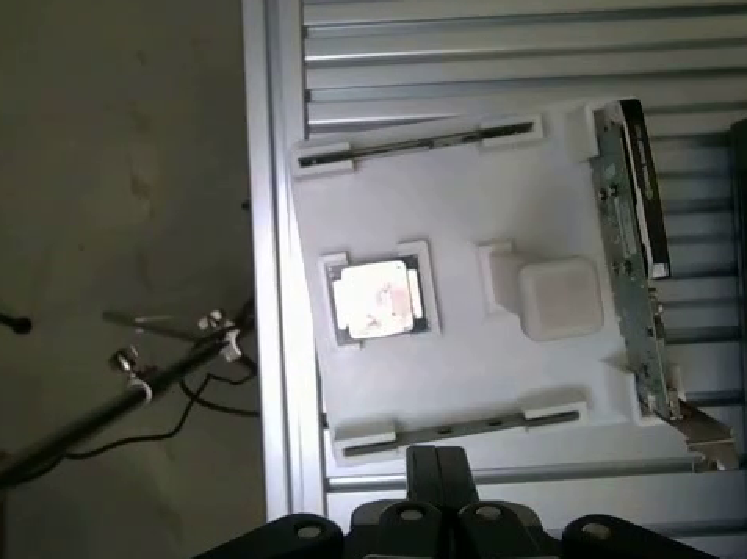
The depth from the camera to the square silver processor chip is 0.356 meters.
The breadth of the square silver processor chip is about 0.051 meters.
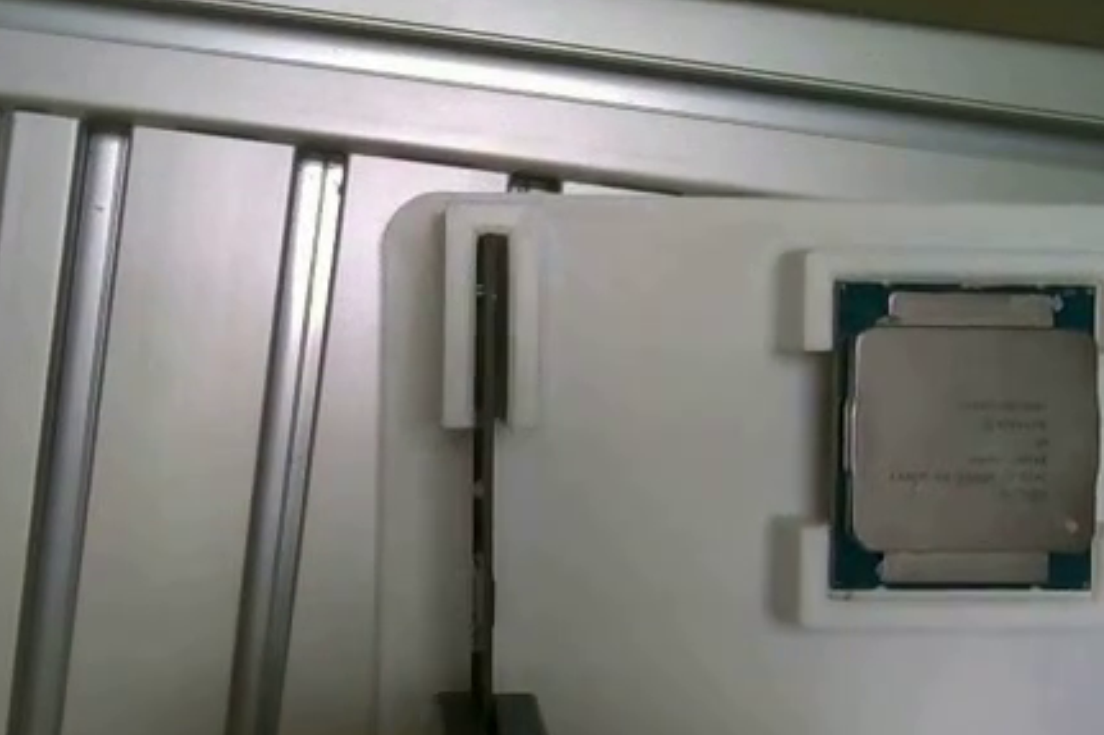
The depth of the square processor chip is 0.166 meters.
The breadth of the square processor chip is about 0.043 meters.
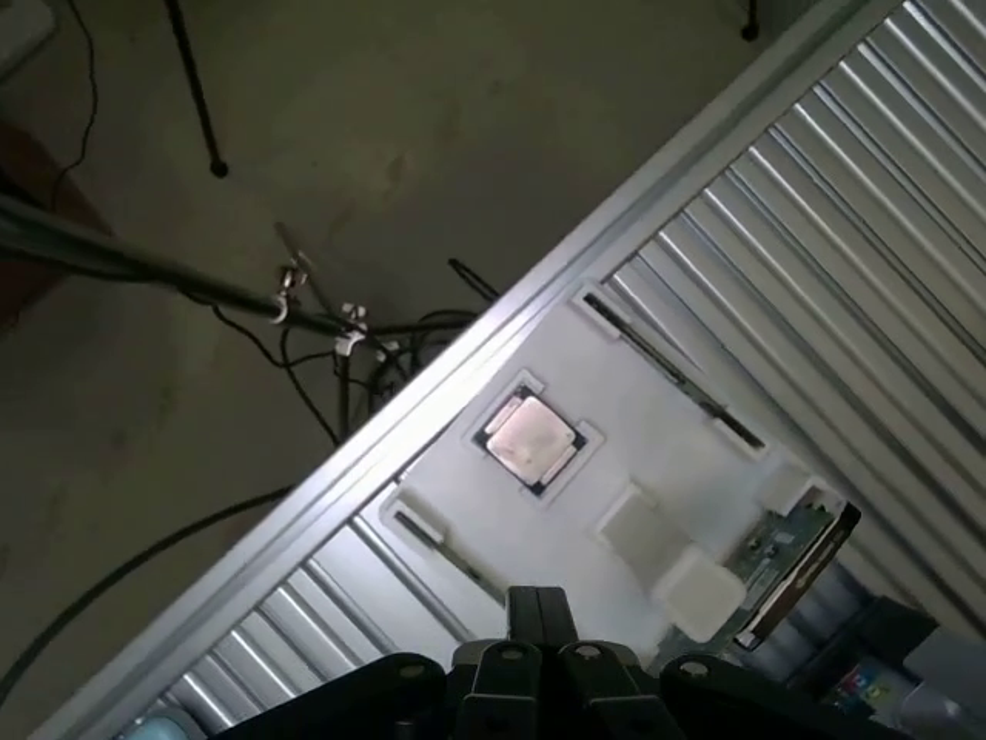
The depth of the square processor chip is 0.357 meters.
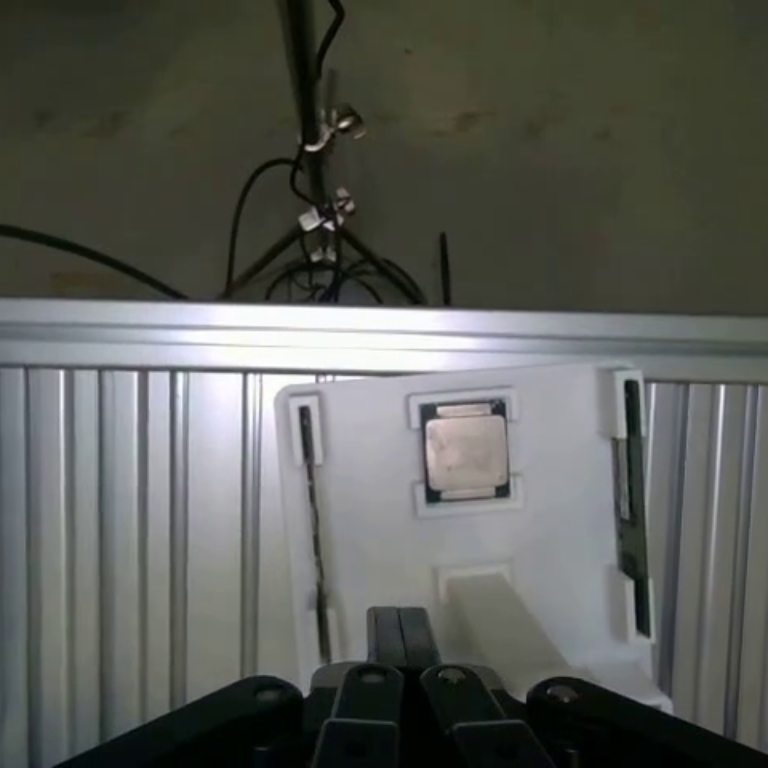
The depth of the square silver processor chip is 0.326 meters.
